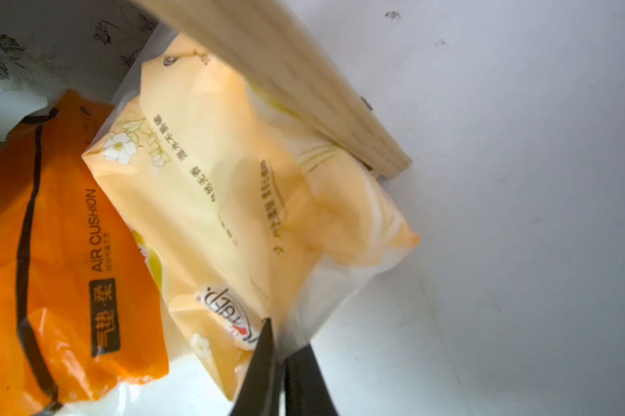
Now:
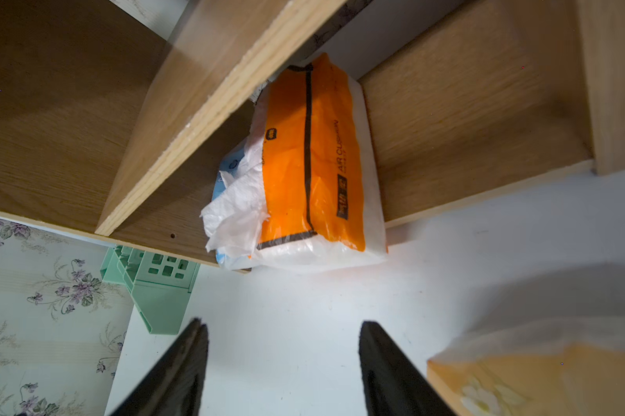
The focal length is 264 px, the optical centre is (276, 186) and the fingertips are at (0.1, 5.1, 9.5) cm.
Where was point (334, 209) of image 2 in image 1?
[85, 349]
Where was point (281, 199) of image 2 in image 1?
out of view
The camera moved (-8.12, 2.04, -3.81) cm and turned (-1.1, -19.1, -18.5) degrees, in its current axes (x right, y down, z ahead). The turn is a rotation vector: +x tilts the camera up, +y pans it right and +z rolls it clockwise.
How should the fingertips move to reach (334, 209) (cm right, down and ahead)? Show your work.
Same point in image 1: (85, 349)
Lens distortion: small
Corrected for the turn = (85, 349) rotated by (1.1, 19.1, 18.5) degrees = (165, 271)
Disparity in x = 165 - 334 = -169 px
Pixels from centre = 165 - 276 = -111 px
Depth = (focal length * move right - pixels from centre * move ahead) / disparity = (264 * (-8.12) - (-111) * (-3.81)) / (-169) = (-2143.68 - 422.91) / (-169) = -2566.59 / (-169) = 15.2 cm
Right of the camera = (x - centre x) * depth / focal length = (334 - 276) * 15.2 / 264 = 3.3 cm
Down from the camera = (y - centre y) * depth / focal length = (209 - 186) * 15.2 / 264 = 1.3 cm
From the fingertips = (right, down, depth) - fingertips = (3.3, 1.3, 15.2) - (0.1, 5.1, 9.5) = (3.2, -3.8, 5.7) cm
Is that point where the fingertips would close? no
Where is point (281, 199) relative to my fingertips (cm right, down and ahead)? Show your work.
Same point in image 1: out of view, so can't triangulate
Depth ≈ 16.5 cm
Right of the camera = (x - centre x) * depth / focal length = (281 - 276) * 16.5 / 264 = 0.3 cm
Down from the camera = (y - centre y) * depth / focal length = (199 - 186) * 16.5 / 264 = 0.8 cm
From the fingertips = (right, down, depth) - fingertips = (0.3, 0.8, 16.5) - (0.1, 5.1, 9.5) = (0.2, -4.3, 7.0) cm
Is that point where the fingertips would close? no
